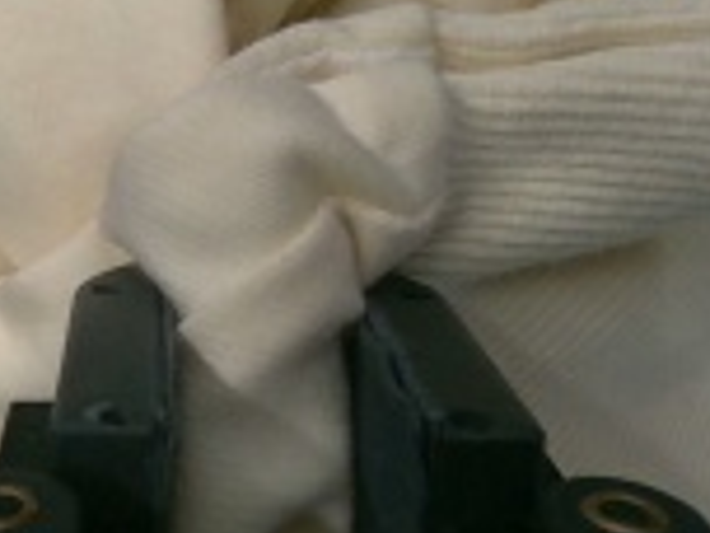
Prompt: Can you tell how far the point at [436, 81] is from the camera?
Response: Approximately 3.9 inches.

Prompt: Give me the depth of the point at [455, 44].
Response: Approximately 4.1 inches.

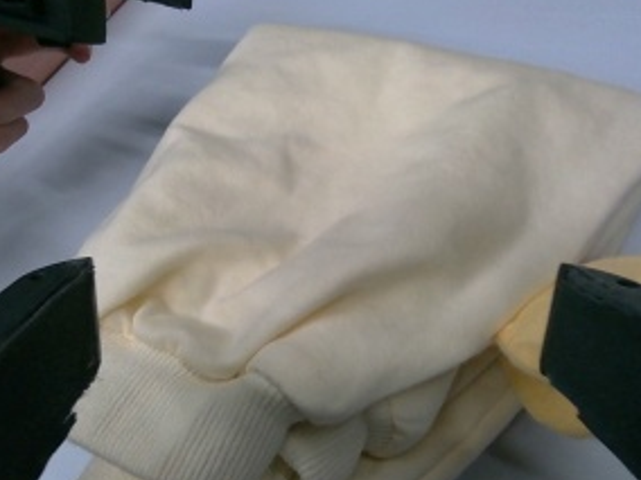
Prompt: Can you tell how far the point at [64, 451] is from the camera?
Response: Approximately 7.5 inches.

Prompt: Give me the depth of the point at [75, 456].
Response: Approximately 7.4 inches.

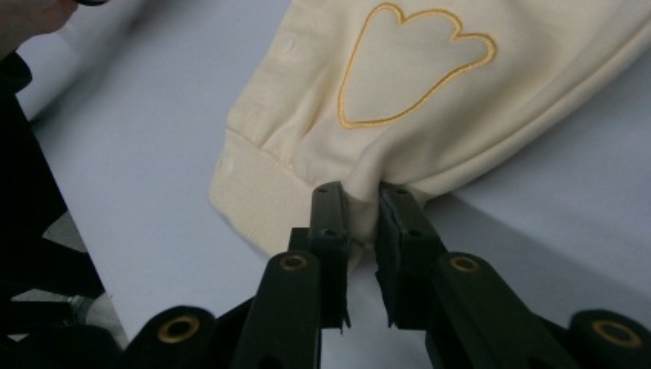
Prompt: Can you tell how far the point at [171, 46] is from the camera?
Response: Approximately 9.6 inches.

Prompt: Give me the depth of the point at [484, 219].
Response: Approximately 4.3 inches.

